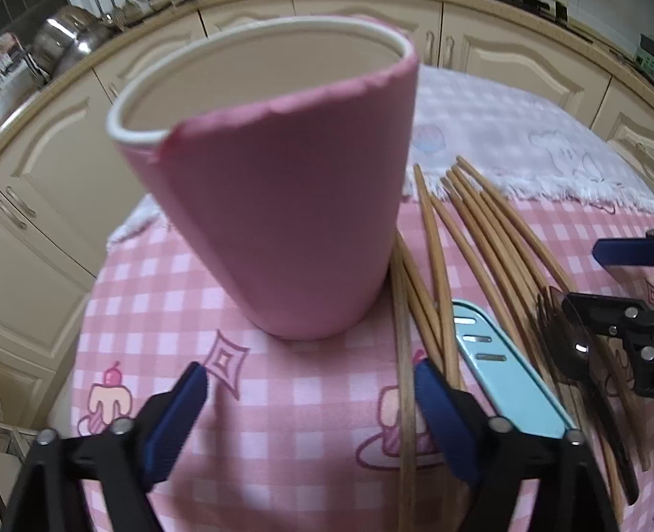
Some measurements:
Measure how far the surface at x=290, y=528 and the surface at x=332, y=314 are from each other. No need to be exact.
Roughly 95 mm in a straight line.
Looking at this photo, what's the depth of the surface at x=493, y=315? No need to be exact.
Depth: 129 mm.
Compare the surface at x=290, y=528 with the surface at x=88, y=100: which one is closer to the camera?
Closer: the surface at x=290, y=528
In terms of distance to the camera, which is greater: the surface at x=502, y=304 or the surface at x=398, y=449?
The more distant is the surface at x=502, y=304.
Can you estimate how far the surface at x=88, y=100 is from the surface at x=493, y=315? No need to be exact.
1018 mm or so.
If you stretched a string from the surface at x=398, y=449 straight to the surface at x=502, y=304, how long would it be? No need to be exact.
Roughly 85 mm.
